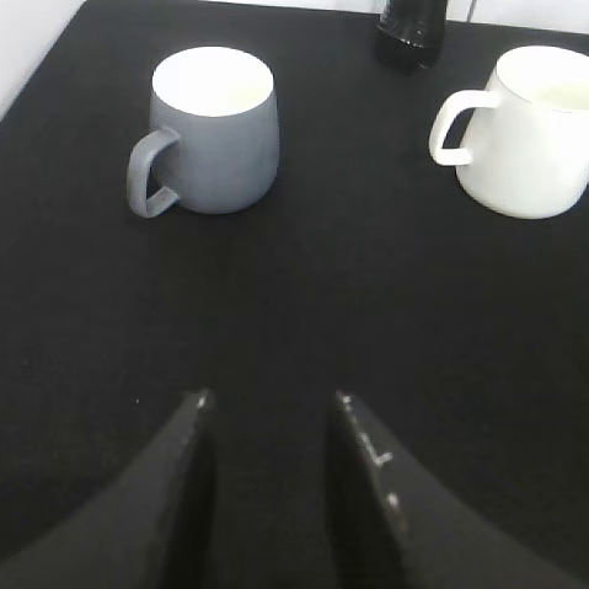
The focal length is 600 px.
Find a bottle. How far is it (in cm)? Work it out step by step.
Position in the image: (411, 27)
Edge pixels: (377, 29), (443, 37)
Span in the image = √((443 - 377)² + (37 - 29)²) = 66 px
Real span ≈ 5.8 cm
Depth = focal length · real span / span in the image = 600 · 5.8 / 66 = 52.7 cm
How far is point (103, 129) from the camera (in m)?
0.46
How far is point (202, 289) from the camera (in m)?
0.36
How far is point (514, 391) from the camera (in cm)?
31.8
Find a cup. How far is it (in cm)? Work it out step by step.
Position in the image: (542, 165)
Edge pixels: (484, 205), (562, 50)
Span in the image = √((562 - 484)² + (205 - 50)²) = 174 px
Real span ≈ 11.4 cm
Depth = focal length · real span / span in the image = 600 · 11.4 / 174 = 39.3 cm
